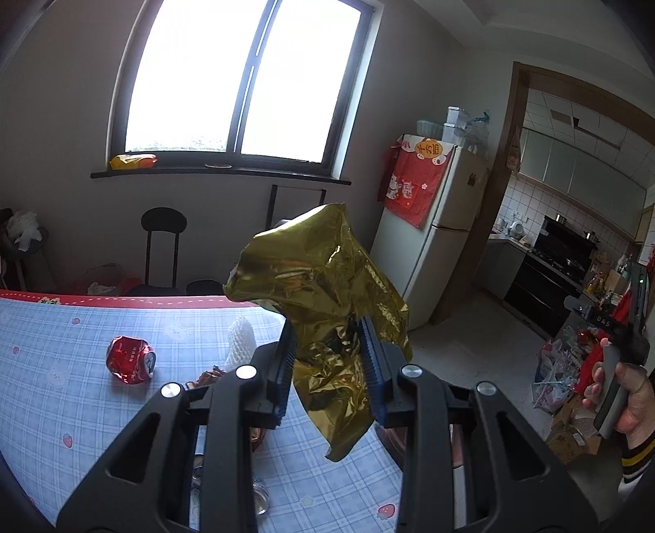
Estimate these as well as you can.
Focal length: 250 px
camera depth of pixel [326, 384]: 0.11 metres
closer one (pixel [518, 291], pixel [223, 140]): pixel [223, 140]
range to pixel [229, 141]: 1.24 metres
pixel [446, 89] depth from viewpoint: 1.61 metres
